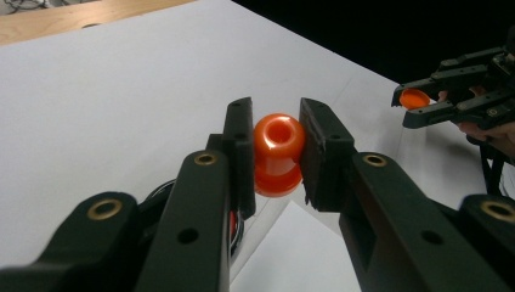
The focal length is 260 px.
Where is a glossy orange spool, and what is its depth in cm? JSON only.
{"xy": [279, 136], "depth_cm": 9.8}
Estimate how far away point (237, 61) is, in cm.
35.2
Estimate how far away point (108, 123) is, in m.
0.22
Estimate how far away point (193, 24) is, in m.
0.39
